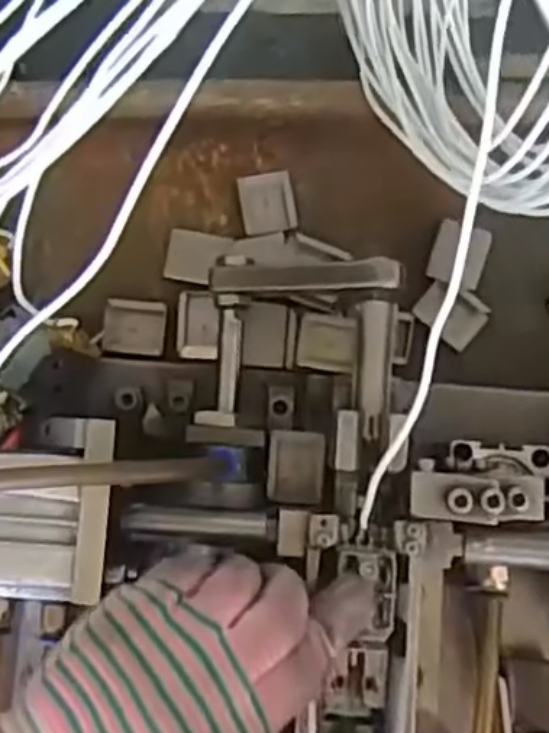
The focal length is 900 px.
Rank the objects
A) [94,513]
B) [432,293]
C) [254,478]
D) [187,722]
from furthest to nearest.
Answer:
[432,293] > [254,478] > [94,513] > [187,722]

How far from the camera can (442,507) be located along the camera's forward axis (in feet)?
1.175

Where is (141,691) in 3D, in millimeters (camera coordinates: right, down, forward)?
(-45, 109, 310)

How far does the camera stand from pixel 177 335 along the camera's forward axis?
1.473 feet

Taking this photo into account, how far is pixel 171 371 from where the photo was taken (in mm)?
435

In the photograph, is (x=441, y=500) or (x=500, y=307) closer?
(x=441, y=500)

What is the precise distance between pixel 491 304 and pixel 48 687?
266 millimetres

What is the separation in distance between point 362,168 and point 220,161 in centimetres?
7.3

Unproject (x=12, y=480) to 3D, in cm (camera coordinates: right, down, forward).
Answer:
(-10.4, 4.5, 35.9)

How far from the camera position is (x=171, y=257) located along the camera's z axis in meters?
0.444

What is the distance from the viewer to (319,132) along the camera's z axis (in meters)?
0.458

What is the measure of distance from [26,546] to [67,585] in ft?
0.074

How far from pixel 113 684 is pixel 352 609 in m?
0.093

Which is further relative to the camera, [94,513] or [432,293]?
[432,293]

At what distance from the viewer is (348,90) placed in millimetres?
433

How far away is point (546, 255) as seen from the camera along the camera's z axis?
0.448 m

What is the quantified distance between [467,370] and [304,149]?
139 millimetres

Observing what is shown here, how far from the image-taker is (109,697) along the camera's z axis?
31.6cm

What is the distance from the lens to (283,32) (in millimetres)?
480

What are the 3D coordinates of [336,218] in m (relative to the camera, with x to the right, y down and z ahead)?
(0.032, -0.076, 0.456)

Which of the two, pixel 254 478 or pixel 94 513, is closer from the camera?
pixel 94 513

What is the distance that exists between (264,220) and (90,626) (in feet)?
0.713

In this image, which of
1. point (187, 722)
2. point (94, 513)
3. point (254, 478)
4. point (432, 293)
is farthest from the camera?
point (432, 293)
